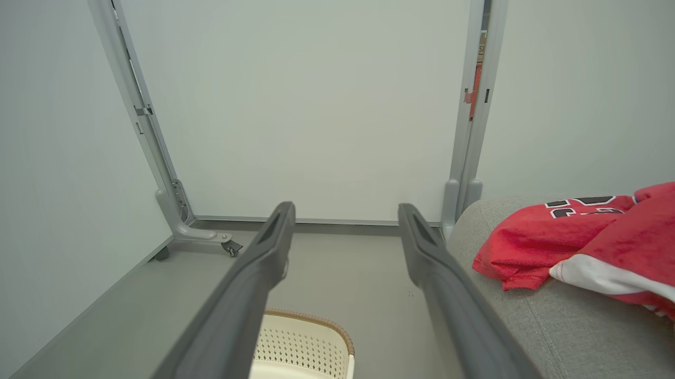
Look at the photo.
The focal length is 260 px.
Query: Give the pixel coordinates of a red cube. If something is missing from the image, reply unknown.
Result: unknown
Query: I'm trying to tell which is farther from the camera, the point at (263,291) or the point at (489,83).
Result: point at (489,83)
